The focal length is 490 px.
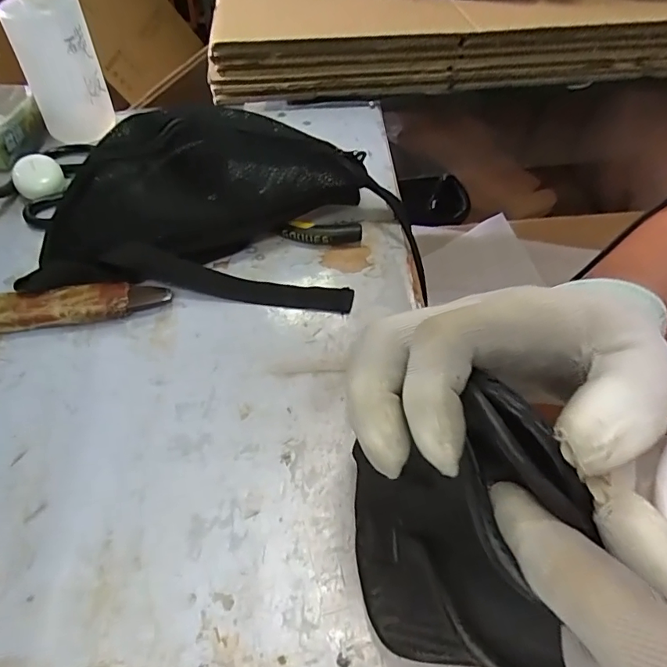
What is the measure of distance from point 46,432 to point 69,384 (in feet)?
0.129

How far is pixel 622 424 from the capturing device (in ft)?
0.540

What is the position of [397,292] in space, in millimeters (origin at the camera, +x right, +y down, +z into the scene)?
(50, -32, 400)

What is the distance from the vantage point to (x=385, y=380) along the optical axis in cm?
19.4

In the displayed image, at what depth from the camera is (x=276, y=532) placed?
273 millimetres

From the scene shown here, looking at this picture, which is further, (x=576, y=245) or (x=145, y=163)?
(x=576, y=245)

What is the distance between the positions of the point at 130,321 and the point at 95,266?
0.167 feet

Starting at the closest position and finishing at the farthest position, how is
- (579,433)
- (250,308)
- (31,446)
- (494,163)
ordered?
(579,433) < (31,446) < (250,308) < (494,163)

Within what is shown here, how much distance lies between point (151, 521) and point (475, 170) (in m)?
1.103

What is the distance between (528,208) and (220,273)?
0.993 meters

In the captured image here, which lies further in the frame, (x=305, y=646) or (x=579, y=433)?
(x=305, y=646)

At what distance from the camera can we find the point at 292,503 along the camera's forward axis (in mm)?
284

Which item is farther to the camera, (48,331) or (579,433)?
(48,331)

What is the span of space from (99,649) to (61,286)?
0.858 ft

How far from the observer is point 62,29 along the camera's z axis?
0.472m

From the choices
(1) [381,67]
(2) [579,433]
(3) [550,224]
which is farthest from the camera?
(3) [550,224]

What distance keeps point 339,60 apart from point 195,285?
361 mm

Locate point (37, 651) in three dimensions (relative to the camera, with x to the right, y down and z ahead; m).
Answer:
(-0.147, 0.158, 0.230)

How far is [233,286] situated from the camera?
1.292 ft

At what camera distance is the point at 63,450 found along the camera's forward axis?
0.987ft

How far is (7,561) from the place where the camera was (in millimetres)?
256

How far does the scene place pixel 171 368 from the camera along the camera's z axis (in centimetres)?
34.4

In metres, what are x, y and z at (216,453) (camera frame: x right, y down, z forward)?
(-0.075, 0.075, 0.303)
